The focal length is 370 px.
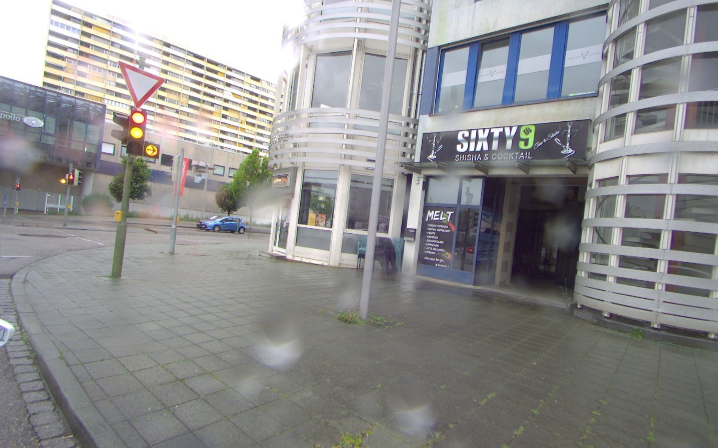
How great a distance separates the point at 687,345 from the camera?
19.4 feet

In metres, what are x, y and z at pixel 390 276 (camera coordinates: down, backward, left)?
(1.24, -11.20, -0.90)

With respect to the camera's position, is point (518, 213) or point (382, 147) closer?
point (382, 147)

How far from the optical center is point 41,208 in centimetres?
4384

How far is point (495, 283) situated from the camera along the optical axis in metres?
11.8

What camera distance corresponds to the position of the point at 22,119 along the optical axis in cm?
3630

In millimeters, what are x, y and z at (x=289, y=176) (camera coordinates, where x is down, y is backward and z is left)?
(-1998, -13179, 2539)

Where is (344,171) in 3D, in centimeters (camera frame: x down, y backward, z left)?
(-200, -1238, 52)

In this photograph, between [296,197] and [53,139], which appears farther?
[53,139]

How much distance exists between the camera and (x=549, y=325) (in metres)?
6.50

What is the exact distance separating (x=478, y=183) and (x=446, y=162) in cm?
109

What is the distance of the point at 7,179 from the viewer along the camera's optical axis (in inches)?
1641

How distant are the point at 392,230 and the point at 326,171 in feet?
9.82

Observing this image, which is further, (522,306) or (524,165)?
(524,165)

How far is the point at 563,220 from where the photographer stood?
16.7m

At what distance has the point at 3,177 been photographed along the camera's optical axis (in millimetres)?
41447

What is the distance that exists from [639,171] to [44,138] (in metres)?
49.4

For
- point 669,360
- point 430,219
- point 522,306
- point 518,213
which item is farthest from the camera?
point 518,213

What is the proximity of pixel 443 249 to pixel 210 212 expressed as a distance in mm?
52128

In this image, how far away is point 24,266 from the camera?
7442 millimetres

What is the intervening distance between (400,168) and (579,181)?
17.2 feet

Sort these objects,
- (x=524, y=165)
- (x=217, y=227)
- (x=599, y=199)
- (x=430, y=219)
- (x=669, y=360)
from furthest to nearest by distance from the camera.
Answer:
(x=217, y=227) → (x=430, y=219) → (x=524, y=165) → (x=599, y=199) → (x=669, y=360)

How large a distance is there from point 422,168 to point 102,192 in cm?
5035
